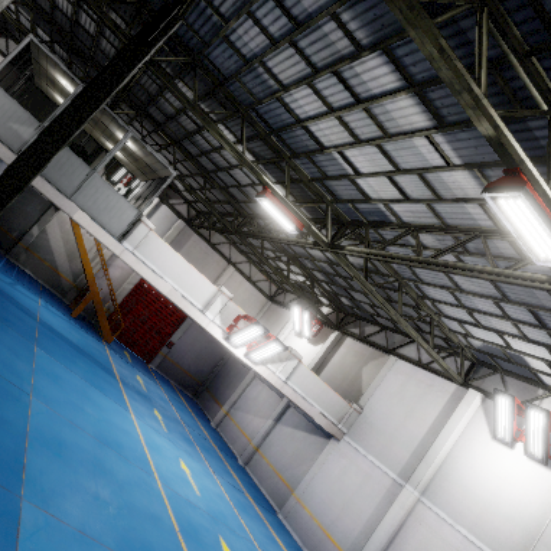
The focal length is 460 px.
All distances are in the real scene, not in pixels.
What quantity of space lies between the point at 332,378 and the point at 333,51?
16871mm

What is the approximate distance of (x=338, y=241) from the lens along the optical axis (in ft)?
46.9

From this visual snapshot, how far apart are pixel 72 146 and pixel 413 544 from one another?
16204 mm

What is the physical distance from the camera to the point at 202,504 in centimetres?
1345

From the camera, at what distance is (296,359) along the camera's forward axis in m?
18.2

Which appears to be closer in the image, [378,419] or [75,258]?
[378,419]

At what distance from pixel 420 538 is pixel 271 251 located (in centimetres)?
1355

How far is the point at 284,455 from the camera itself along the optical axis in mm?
21576

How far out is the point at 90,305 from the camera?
2583 centimetres

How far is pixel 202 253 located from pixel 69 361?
14.0m

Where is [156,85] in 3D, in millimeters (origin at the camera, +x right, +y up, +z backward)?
(-4170, 6628, -15195)

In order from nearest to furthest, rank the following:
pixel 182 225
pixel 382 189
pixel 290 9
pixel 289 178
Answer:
pixel 290 9 → pixel 382 189 → pixel 289 178 → pixel 182 225

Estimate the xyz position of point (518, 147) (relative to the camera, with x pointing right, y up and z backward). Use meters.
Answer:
(3.14, 1.71, -6.45)

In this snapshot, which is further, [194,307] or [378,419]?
[378,419]

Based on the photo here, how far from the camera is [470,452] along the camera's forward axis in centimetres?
1611

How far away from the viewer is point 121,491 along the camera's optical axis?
32.8ft

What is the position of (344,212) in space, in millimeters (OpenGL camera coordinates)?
(2005, 1972, -14430)

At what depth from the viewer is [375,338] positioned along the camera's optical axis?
73.1ft

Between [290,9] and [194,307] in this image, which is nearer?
[290,9]

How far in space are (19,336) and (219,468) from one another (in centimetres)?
963

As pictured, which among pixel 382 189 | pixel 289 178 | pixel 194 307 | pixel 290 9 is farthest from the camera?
pixel 194 307

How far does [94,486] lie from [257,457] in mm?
14361

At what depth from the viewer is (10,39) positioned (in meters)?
21.8
